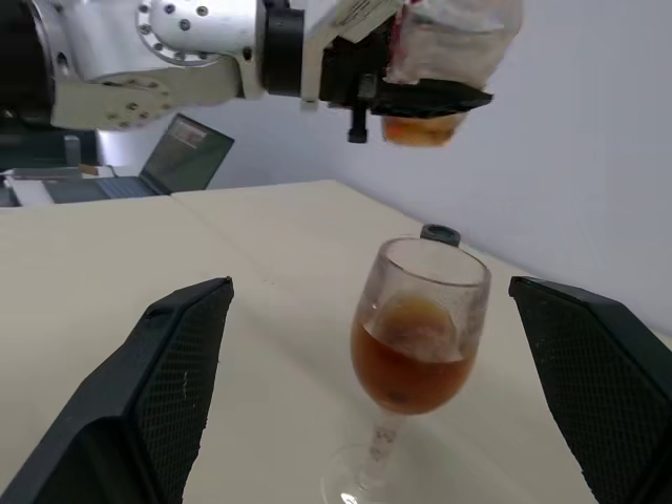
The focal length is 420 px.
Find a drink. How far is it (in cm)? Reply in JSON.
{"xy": [412, 362], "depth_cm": 20.4}
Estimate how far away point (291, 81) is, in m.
0.226
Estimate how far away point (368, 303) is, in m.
0.226
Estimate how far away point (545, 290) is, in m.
0.091
